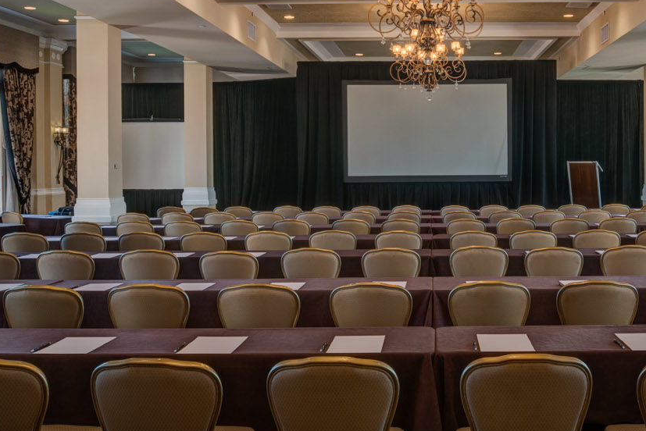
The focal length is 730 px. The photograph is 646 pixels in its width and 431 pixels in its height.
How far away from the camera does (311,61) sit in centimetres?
1821

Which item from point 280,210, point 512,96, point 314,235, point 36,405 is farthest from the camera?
point 512,96

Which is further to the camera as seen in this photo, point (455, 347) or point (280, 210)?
point (280, 210)

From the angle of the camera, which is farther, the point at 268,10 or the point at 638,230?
the point at 268,10

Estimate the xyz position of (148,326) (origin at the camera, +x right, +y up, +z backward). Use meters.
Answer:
(-0.98, -0.63, -4.53)

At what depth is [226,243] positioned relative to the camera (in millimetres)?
7864

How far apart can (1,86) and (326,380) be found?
569 inches

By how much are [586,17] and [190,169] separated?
7.97 m

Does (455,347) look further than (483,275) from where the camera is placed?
No

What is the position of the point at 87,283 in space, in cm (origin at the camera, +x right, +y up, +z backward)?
(-154, -44, -529)

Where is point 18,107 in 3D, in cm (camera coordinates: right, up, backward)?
(-588, 220, -1547)

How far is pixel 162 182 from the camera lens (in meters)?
18.5

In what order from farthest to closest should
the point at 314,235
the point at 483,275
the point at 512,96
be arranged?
the point at 512,96, the point at 314,235, the point at 483,275

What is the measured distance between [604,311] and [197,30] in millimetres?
8465

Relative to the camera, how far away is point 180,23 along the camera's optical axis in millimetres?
10422

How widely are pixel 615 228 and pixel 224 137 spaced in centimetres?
1266

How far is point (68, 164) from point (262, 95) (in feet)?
15.6

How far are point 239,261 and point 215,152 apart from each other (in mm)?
13582

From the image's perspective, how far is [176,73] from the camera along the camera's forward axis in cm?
1958

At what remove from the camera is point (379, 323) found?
14.4 feet

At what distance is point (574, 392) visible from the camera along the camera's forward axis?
8.28ft

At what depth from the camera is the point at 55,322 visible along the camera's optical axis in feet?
14.9

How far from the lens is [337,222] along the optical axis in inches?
372
